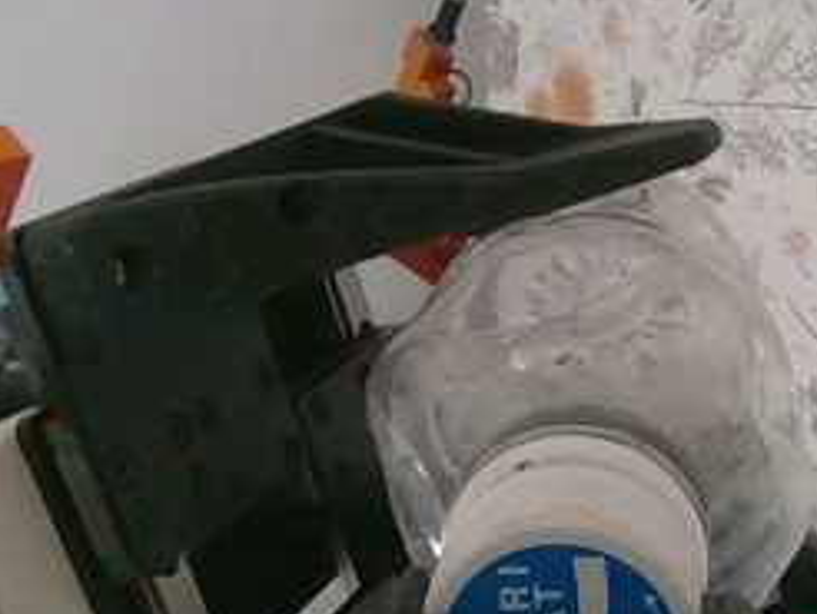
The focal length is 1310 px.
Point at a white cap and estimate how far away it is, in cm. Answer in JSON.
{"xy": [572, 562], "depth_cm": 13.0}
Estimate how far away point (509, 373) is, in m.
0.180
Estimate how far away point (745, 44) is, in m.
0.488
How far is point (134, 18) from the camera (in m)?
0.673
